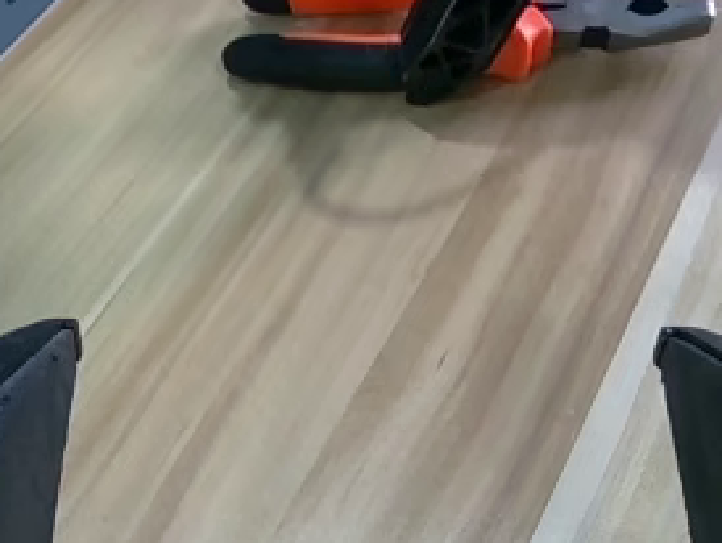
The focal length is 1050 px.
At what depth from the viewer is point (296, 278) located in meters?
0.300

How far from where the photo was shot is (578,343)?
28.0 centimetres

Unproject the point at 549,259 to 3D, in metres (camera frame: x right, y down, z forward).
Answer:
(0.052, -0.003, 0.298)

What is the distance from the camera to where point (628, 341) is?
0.279 metres

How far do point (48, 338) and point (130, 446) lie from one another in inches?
6.42

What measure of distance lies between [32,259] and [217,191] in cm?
6.0

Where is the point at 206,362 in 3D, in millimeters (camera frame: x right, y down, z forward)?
(-43, 25, 285)

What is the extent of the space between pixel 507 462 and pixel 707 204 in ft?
0.338

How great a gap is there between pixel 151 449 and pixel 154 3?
180mm

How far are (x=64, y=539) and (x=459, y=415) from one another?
4.13 inches

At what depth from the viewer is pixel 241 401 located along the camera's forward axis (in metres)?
0.276

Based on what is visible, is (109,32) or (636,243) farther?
(109,32)

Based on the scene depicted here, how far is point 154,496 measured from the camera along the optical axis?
0.857 ft

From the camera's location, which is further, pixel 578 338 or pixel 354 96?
pixel 354 96

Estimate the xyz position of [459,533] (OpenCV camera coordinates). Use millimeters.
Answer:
(23, 63, 249)

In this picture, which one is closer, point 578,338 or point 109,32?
point 578,338

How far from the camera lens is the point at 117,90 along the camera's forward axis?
0.352 m

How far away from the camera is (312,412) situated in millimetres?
273

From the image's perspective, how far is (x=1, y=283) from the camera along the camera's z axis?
0.306 m

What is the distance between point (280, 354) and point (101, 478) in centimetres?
5.8

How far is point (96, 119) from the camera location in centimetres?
34.4
